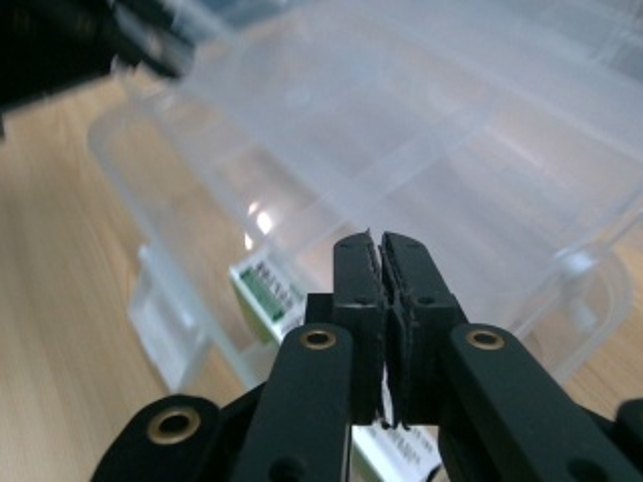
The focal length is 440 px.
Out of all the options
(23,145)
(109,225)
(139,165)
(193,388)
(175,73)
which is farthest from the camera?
(23,145)

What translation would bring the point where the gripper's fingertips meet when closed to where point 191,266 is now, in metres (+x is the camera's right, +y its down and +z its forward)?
(-0.118, 0.014, 0.247)

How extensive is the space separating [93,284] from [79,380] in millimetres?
80

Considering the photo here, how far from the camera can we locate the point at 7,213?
16.06 inches

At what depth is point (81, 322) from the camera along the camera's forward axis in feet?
1.096

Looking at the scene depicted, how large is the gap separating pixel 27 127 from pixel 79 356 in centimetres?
30.7

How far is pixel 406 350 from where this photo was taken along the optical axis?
0.255 feet

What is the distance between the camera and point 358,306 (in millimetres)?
79

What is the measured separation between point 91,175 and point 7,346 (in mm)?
178

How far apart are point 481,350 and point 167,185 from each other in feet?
1.291

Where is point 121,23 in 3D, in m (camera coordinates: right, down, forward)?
(-0.092, -0.100, 0.203)

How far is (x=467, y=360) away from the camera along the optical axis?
6.5cm

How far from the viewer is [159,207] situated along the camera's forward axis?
0.400 m

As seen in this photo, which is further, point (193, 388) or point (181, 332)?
point (193, 388)

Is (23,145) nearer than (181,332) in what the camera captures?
No

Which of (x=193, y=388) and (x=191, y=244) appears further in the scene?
(x=191, y=244)

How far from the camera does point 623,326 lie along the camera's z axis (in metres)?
0.305

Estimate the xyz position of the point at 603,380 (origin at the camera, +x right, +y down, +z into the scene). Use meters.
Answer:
(0.189, 0.093, 0.282)

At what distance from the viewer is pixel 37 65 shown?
0.197 meters

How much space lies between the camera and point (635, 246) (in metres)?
0.323

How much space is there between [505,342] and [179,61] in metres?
0.211

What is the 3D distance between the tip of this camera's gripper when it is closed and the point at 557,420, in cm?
6.4

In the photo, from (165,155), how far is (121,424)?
25.8 cm

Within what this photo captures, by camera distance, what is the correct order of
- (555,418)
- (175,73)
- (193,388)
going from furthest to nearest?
(193,388) > (175,73) > (555,418)

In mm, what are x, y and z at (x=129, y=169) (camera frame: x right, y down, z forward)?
(-186, -70, 432)

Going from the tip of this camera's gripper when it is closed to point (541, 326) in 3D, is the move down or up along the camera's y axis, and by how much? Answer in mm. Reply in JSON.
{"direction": "down", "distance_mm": 54}

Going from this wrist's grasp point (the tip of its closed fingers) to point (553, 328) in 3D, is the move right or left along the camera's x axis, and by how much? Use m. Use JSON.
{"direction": "right", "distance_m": 0.151}
